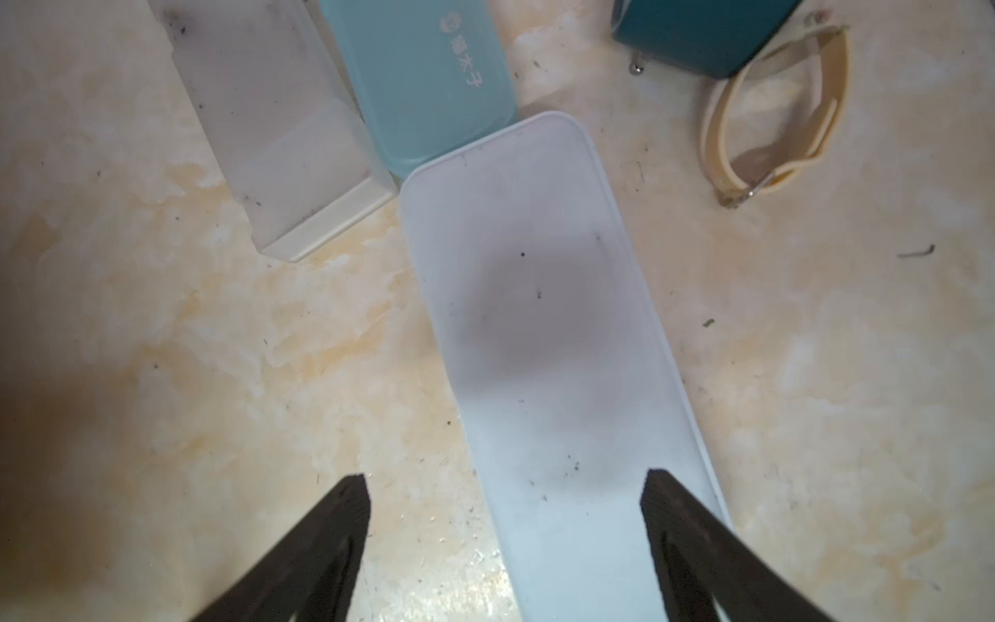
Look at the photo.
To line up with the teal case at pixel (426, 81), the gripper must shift left.
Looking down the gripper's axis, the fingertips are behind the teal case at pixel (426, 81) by 5.4 inches.
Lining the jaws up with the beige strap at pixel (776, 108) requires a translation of 4.8 inches to the right and 3.6 inches up.
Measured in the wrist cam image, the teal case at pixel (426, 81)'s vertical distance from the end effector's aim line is 4.1 inches up.
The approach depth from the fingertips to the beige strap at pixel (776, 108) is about 4.6 inches.
